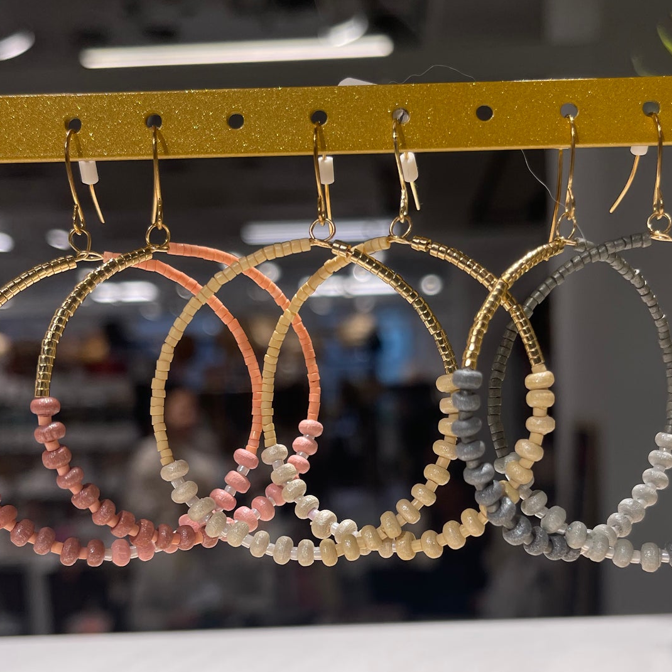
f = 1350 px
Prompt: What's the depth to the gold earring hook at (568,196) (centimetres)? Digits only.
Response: 20.3

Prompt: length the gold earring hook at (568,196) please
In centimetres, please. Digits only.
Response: 1.9

